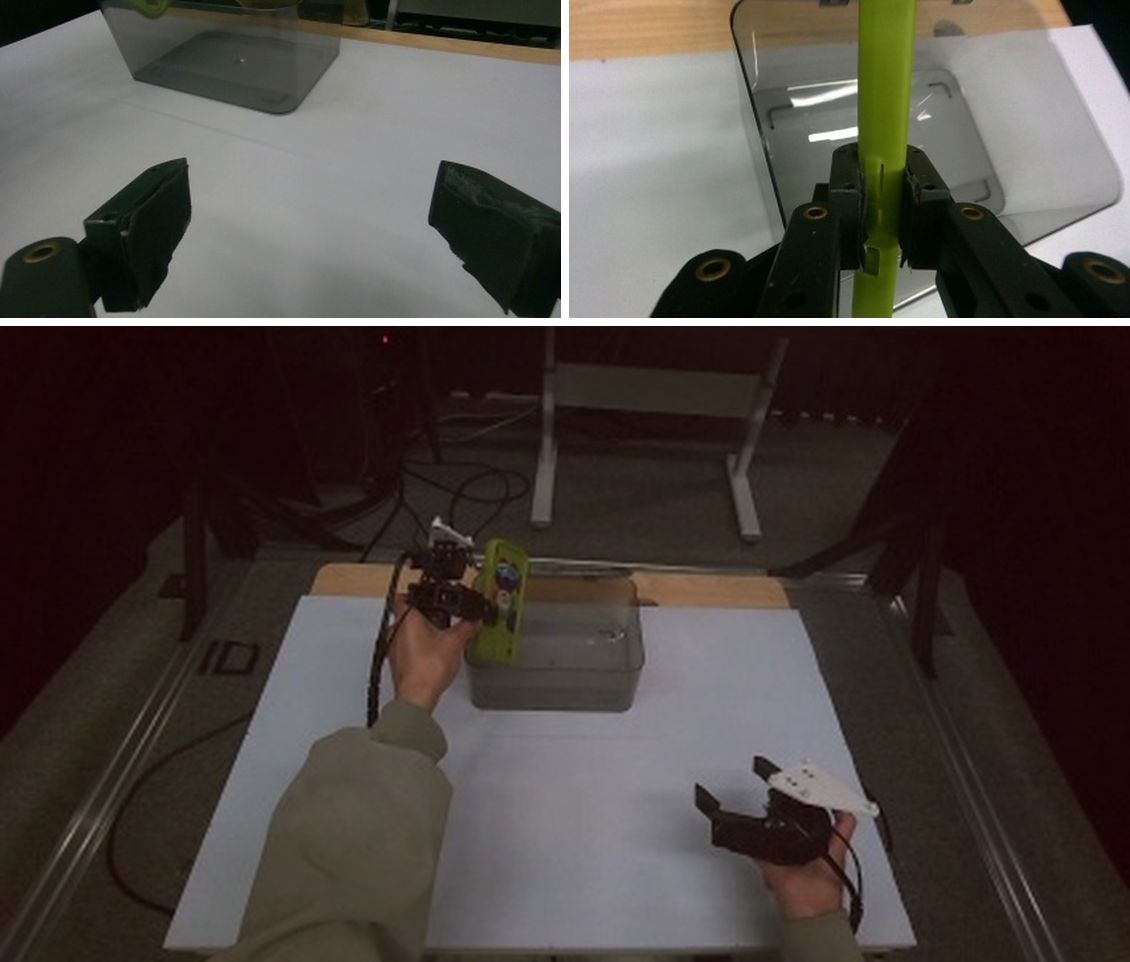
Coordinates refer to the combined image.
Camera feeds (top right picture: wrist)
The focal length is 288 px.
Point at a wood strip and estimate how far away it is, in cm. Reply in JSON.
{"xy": [641, 25], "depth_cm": 24.1}
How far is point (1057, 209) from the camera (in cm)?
22.0
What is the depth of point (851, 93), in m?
0.262
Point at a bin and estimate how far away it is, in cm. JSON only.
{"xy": [1031, 165], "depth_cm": 25.3}
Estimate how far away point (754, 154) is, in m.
0.221
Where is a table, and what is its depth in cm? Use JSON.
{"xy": [649, 145], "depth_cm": 20.1}
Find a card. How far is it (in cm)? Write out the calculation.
Location: (885, 85)
Edge pixels: (859, 158), (906, 159)
Size in pixels = sqrt((906 - 859)^2 + (159 - 158)^2) = 47 px
Physical size: about 1.4 cm
Distance = focal length * physical size / size in pixels = 288 * 1.4 / 47 = 8.6 cm
